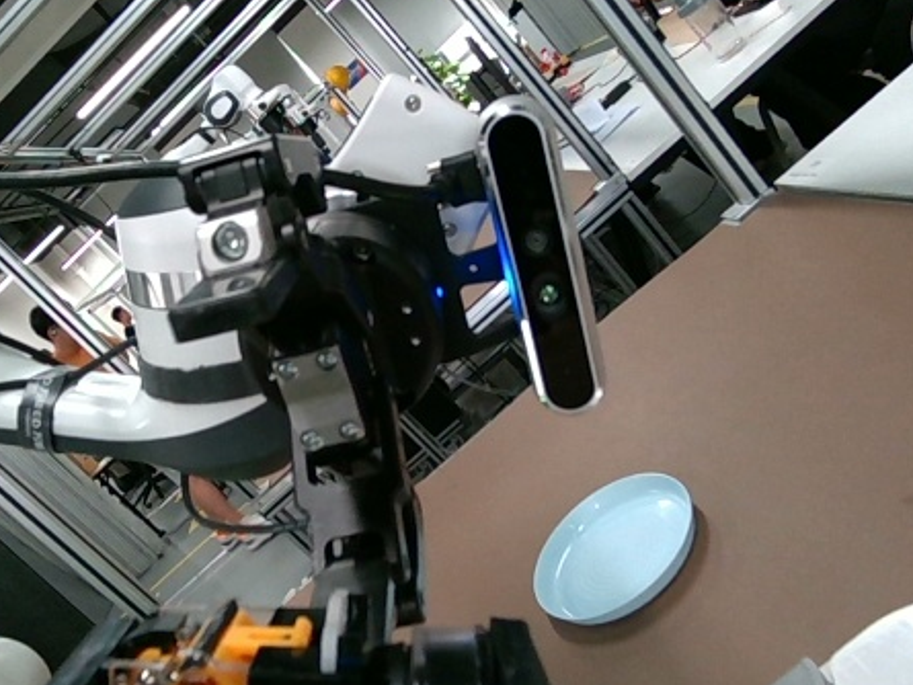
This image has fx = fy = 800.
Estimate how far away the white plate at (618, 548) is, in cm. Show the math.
Real span ~ 18.1 cm
Opposite edges: (552, 614), (682, 484)
Apparent span = sqrt((682 - 552)**2 + (614 - 484)**2) = 184 px
Depth = focal length * real span / apparent span = 800 * 18.1 / 184 = 78.7 cm
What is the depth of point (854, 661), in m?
0.35
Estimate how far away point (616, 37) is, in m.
1.12
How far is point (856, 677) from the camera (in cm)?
34.1
